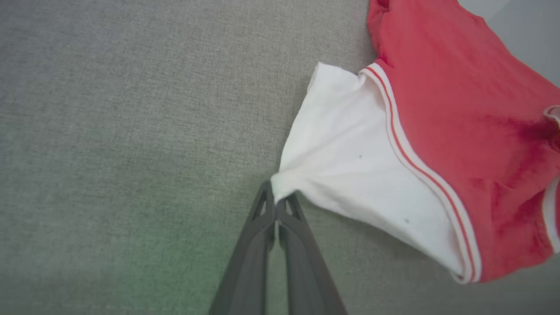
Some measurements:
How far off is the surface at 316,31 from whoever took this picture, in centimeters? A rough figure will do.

It's roughly 19 centimeters from the lens.

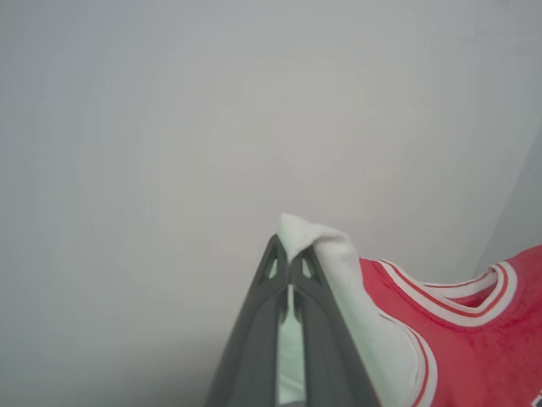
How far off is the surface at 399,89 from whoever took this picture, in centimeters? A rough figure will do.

It's roughly 44 centimeters from the lens.

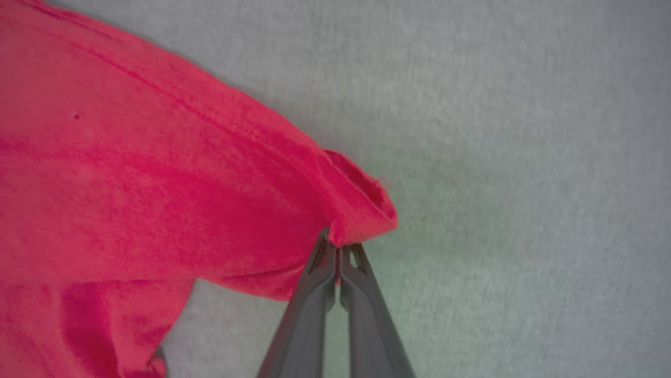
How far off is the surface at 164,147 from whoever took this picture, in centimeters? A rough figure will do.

It's roughly 11 centimeters from the lens.

